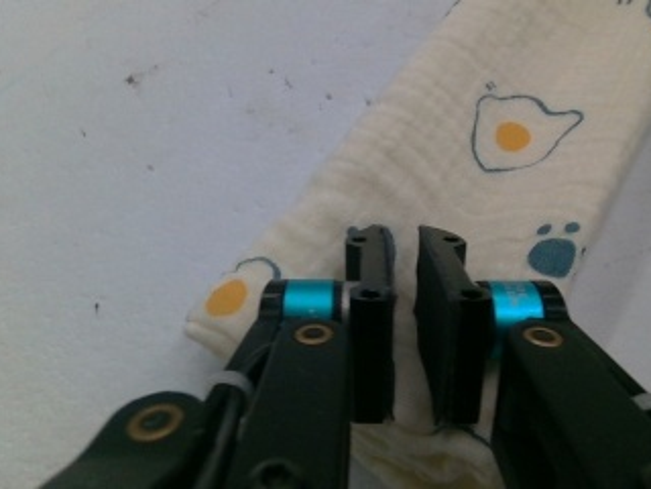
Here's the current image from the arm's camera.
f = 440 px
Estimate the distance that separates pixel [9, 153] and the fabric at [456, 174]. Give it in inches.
About 6.0 in apart.

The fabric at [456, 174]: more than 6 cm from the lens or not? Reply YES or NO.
YES

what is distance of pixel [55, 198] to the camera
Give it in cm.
14.8 cm.

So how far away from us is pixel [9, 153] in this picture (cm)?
16.0 cm.

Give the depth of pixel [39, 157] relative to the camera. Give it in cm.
Pixel [39, 157] sits about 15.8 cm away.

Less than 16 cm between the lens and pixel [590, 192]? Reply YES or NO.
YES

